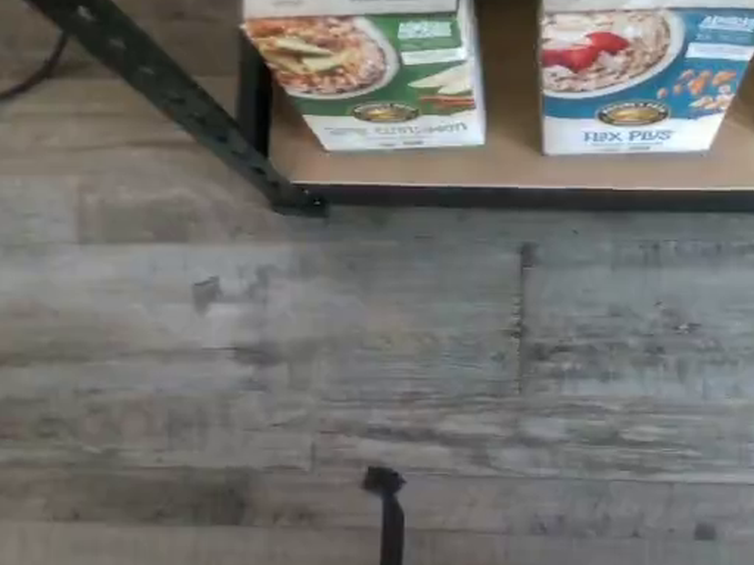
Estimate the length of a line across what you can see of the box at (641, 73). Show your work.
Physical span ≈ 12.4 cm
Edge pixels: (541, 73), (744, 73)
Span in the image = 744 − 541 = 203 px
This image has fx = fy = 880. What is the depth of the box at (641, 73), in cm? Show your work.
Depth = focal length × physical span ÷ span in the image = 880 × 12.4 ÷ 203 = 53.8 cm
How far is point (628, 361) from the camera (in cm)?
74.8
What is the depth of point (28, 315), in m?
0.804
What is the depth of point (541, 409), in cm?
75.1
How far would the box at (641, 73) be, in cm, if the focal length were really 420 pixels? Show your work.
Depth = focal length × physical span ÷ span in the image = 420 × 12.4 ÷ 203 = 25.7 cm
